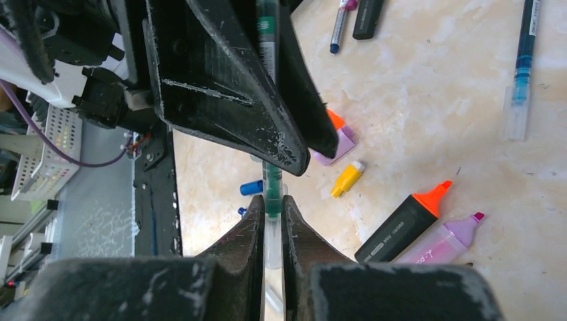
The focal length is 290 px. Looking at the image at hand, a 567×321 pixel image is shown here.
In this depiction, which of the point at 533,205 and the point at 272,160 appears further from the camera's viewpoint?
the point at 533,205

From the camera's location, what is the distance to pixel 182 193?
0.455 metres

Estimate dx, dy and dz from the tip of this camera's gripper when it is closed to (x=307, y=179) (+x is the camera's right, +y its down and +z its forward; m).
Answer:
(0.030, -0.002, 0.169)

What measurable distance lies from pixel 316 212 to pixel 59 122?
0.800 m

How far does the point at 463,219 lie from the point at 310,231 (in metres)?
0.170

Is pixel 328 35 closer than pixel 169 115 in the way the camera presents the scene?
No

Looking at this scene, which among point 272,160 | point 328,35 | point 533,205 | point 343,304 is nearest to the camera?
point 343,304

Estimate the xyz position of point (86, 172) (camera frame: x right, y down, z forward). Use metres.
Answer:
(-0.493, 0.024, 0.716)

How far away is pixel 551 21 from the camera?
21.8cm

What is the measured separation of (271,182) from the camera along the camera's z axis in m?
0.137

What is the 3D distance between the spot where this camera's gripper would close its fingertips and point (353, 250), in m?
0.148

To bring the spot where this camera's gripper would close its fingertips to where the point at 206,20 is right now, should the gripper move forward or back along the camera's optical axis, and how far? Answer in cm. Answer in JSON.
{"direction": "back", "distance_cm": 3.8}

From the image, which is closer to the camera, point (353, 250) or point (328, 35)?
point (353, 250)

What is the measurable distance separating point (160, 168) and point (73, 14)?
333mm

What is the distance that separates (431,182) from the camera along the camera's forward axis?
24.0 cm

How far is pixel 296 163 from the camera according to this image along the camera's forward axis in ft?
0.399

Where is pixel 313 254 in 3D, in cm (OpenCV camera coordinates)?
(0.8, 2.5, 7.8)

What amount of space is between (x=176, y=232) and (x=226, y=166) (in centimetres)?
13.2

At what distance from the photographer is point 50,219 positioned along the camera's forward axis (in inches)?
31.08

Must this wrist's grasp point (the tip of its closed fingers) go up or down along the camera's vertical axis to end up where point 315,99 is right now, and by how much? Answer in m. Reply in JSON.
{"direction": "up", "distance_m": 0.050}

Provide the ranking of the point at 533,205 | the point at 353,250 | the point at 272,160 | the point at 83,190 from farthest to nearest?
the point at 83,190, the point at 353,250, the point at 533,205, the point at 272,160

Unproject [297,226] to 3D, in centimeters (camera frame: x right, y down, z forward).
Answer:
(0.5, 2.2, 10.1)

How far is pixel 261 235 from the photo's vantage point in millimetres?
94

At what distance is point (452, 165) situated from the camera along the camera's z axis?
0.234 meters

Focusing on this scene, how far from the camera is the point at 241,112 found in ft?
0.433

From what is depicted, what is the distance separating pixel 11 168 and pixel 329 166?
333.4 cm

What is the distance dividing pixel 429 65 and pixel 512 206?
139mm
